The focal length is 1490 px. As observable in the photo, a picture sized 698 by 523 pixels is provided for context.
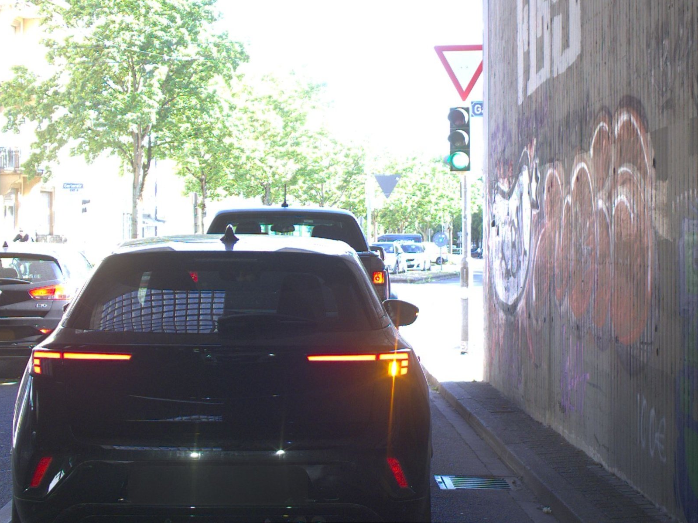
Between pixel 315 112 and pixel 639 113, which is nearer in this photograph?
pixel 639 113

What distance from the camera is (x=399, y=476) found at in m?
5.75

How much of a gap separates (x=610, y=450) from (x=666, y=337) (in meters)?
1.70

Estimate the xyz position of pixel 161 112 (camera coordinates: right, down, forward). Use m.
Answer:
(-6.61, -5.22, 52.57)

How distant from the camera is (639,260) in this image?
8.61 m

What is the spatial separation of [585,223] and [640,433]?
2155 mm

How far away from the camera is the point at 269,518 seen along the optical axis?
227 inches

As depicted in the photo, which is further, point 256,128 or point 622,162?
point 256,128

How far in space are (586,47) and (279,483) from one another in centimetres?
536

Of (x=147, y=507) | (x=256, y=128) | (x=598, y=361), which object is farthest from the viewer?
(x=256, y=128)

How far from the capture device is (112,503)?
19.2 ft

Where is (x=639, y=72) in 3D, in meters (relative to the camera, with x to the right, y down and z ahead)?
(1.67, -1.08, 8.58)

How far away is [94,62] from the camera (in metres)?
55.3

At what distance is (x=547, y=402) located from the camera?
1190cm

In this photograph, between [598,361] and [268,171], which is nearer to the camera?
[598,361]

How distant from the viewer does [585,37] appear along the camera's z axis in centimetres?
1024

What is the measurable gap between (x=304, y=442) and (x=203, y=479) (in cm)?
45

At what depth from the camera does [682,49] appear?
754 cm

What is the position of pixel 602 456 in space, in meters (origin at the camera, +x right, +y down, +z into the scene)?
(1.65, 1.26, 9.74)

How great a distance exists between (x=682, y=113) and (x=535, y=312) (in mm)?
5181

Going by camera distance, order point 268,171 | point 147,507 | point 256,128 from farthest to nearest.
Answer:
1. point 268,171
2. point 256,128
3. point 147,507

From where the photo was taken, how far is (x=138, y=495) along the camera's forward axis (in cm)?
577

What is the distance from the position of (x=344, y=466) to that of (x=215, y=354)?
67 centimetres
